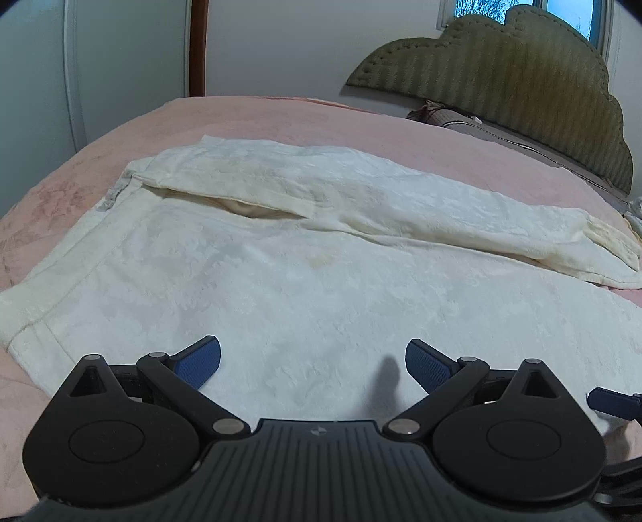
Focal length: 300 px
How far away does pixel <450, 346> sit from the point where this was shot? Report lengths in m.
0.177 m.
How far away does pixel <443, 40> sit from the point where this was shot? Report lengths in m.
1.015 m.
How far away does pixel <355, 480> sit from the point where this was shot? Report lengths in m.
0.045 m.
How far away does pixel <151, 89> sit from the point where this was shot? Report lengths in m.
0.961 m.
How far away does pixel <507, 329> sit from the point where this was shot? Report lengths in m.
0.190 m.
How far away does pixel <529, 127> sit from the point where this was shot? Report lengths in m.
1.185 m.
